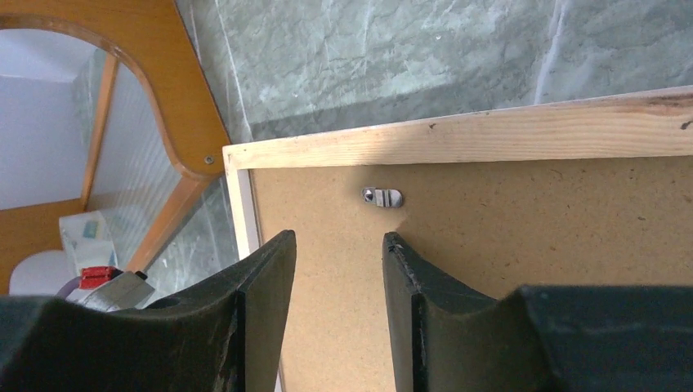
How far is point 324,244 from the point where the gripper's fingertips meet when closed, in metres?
0.041

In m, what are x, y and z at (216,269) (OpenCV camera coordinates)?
(-0.121, 0.067, 0.315)

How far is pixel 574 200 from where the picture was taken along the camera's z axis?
104 mm

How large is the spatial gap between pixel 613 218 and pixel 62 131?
30.24 inches

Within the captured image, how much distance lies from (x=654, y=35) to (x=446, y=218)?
0.080m

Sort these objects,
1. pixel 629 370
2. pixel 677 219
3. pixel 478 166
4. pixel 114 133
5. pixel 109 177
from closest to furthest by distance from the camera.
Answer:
1. pixel 629 370
2. pixel 677 219
3. pixel 478 166
4. pixel 114 133
5. pixel 109 177

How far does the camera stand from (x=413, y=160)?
0.129 meters

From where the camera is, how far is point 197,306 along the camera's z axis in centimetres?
7.1

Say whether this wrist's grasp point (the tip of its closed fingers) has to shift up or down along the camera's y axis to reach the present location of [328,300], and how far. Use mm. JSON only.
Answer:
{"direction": "down", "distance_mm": 40}

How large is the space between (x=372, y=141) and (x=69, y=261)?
1.933 feet

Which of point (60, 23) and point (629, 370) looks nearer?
point (629, 370)

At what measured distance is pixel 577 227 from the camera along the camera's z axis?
106 mm

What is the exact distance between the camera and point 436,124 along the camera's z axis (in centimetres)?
11.9

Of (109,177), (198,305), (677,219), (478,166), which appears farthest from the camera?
(109,177)

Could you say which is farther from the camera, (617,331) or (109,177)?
(109,177)

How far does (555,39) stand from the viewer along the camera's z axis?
0.353ft

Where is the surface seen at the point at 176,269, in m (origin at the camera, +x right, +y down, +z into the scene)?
(-0.195, 0.083, 0.391)

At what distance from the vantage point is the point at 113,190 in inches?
18.48

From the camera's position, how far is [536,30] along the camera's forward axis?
0.111m

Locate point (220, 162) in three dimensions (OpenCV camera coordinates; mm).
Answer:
(-91, -22, 244)

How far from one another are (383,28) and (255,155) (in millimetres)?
98

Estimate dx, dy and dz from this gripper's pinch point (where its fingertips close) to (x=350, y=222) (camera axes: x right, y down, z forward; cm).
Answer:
(0.5, -0.5, 2.3)

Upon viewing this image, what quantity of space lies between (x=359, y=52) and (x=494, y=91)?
0.066 meters

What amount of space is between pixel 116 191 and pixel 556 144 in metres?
0.515

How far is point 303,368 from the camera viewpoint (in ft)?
0.747

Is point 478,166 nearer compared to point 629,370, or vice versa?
point 629,370

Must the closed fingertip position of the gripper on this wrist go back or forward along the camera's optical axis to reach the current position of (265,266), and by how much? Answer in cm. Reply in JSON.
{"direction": "back", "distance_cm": 4.8}
